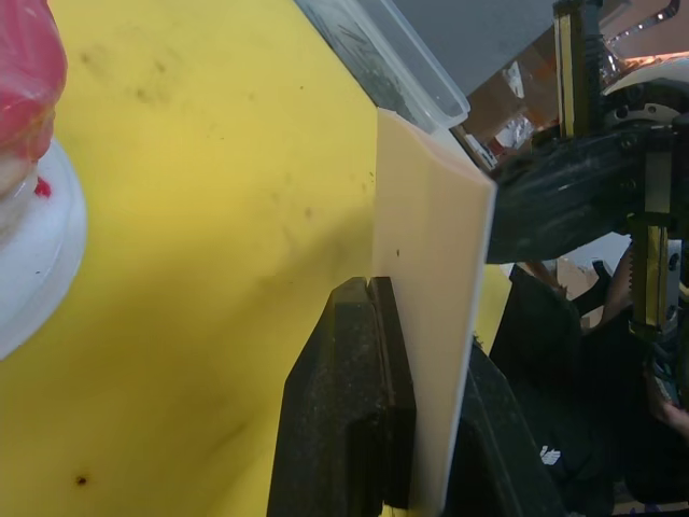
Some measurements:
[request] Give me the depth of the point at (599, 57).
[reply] 14.4 centimetres
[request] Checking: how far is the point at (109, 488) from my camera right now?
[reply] 11.2 centimetres
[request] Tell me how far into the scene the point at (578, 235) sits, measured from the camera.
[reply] 14.8 centimetres
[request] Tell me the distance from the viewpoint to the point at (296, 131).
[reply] 27.9 centimetres
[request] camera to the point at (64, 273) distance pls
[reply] 12.5 centimetres
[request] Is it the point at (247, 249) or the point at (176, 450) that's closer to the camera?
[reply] the point at (176, 450)
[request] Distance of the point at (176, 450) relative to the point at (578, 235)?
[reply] 15.0 centimetres
